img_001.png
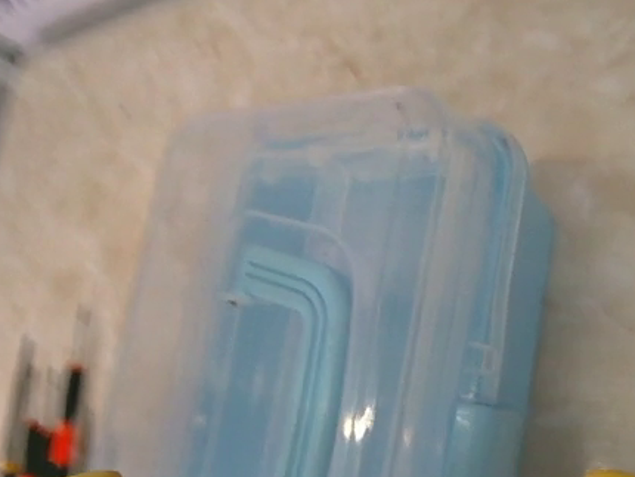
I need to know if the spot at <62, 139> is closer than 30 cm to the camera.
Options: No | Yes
No

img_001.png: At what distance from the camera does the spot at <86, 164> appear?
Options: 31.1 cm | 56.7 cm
56.7 cm

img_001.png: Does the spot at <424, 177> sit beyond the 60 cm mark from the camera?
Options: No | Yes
No

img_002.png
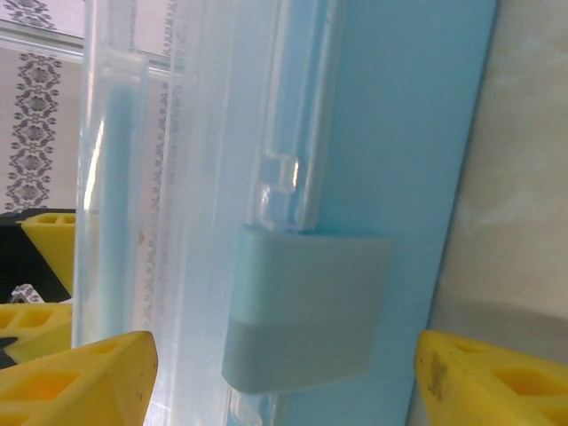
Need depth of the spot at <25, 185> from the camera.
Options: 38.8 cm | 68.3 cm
68.3 cm

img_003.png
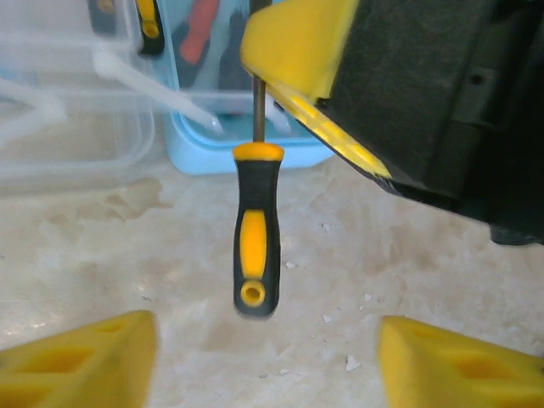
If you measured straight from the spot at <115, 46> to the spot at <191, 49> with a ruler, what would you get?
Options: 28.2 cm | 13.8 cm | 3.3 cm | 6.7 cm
13.8 cm

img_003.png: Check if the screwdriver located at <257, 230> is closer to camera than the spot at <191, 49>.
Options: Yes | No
Yes

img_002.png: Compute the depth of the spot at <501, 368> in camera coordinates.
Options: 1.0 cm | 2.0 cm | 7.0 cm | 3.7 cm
7.0 cm

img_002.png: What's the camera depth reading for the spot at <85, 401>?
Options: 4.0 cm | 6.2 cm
6.2 cm

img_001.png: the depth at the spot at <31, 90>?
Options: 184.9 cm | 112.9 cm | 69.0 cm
69.0 cm

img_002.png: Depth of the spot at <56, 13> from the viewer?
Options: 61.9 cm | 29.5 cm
61.9 cm

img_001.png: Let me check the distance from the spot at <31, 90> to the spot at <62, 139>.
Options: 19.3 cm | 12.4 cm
12.4 cm

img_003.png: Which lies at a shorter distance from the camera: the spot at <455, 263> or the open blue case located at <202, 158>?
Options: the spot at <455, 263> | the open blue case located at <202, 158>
the open blue case located at <202, 158>

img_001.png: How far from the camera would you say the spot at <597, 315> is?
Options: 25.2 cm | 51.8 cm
25.2 cm

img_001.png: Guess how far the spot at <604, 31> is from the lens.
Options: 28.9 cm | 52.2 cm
28.9 cm

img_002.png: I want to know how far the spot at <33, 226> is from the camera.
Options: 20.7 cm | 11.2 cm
20.7 cm

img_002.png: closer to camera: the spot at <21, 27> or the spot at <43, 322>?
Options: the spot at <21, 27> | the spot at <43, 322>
the spot at <43, 322>

